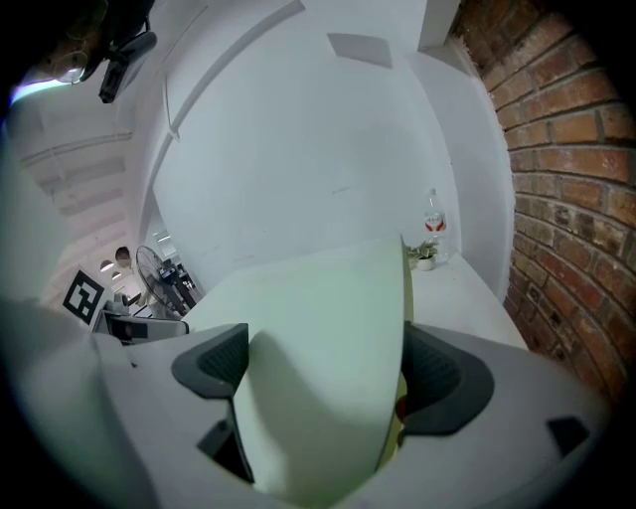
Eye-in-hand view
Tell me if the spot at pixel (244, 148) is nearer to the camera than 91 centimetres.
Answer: yes
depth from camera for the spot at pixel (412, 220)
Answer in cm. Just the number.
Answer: 49.2
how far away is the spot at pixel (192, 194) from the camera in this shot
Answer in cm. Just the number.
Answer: 87.8
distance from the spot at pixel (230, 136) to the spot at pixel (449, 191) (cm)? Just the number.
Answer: 99.4
